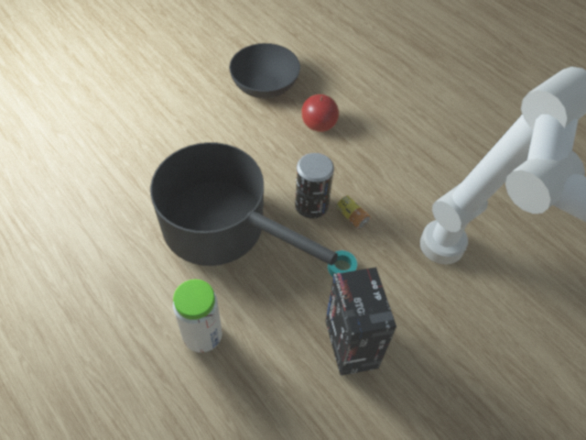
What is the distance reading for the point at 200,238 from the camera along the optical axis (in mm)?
982

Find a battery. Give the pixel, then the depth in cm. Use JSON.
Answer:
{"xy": [352, 212], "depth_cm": 110.3}

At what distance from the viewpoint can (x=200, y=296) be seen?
873mm

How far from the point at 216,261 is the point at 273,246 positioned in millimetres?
111

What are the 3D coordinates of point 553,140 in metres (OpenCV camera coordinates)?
(0.306, -0.093, 0.713)

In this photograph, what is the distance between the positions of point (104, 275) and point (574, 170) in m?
0.76

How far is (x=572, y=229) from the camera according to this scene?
1.14m

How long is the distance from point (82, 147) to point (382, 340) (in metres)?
0.74

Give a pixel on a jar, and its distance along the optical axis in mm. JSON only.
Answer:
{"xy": [198, 315], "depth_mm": 857}

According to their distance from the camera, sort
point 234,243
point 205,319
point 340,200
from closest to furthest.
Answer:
1. point 205,319
2. point 234,243
3. point 340,200

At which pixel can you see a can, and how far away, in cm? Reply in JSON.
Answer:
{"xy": [313, 185], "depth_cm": 103.9}

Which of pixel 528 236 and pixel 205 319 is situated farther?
pixel 528 236

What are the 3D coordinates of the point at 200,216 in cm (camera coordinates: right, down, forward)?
(-17.6, -0.6, 111.8)

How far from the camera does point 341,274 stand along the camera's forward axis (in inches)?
34.34

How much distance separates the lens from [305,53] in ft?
4.58

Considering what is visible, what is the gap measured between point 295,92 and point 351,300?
0.62 meters

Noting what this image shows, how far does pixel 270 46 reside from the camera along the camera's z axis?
4.363ft

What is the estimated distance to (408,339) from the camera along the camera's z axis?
3.271ft

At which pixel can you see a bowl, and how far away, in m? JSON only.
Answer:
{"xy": [265, 70], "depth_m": 1.349}

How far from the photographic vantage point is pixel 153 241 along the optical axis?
1087 mm

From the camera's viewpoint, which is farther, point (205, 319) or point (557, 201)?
point (205, 319)
